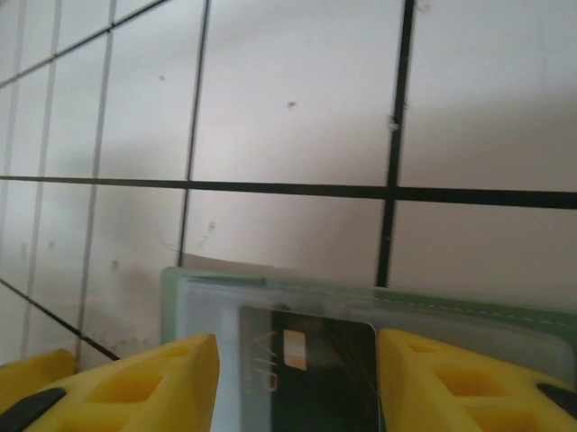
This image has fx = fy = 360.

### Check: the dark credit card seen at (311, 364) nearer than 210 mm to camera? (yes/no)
yes

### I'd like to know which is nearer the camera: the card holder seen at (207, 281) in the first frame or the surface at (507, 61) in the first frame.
surface at (507, 61) in the first frame

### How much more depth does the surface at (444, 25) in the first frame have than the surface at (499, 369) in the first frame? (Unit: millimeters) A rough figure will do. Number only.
32

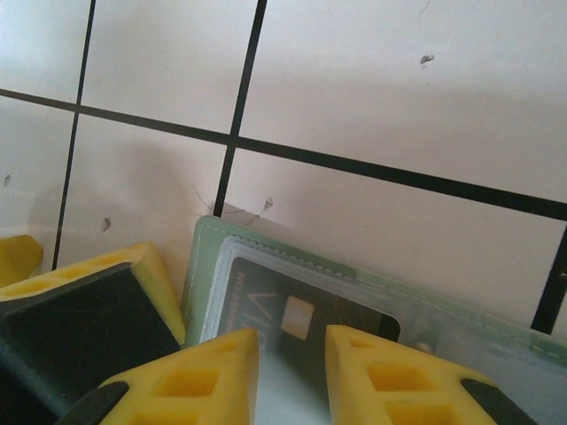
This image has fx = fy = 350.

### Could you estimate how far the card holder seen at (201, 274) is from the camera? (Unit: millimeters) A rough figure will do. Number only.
123

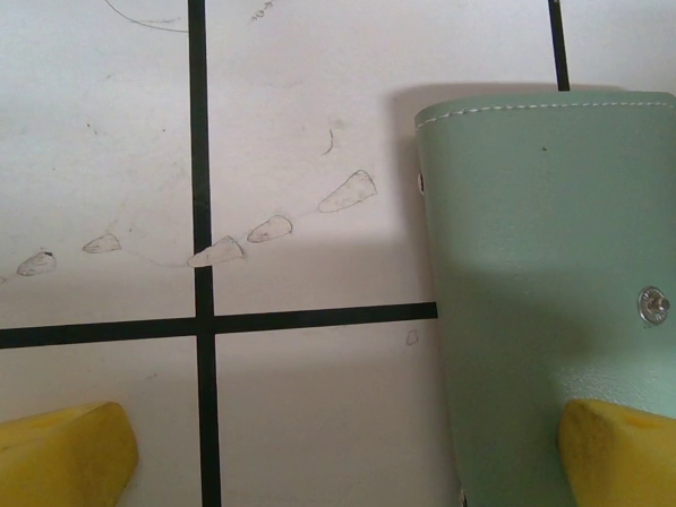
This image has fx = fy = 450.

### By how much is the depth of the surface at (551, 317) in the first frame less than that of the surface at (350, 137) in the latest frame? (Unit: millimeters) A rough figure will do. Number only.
30

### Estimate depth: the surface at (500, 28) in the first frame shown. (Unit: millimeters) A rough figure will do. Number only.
91

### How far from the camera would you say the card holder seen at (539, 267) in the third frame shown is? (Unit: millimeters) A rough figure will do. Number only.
96

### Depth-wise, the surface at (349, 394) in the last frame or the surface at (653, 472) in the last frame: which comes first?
surface at (653, 472) in the last frame

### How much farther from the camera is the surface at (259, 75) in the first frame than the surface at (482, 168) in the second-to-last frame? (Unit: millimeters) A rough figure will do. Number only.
57

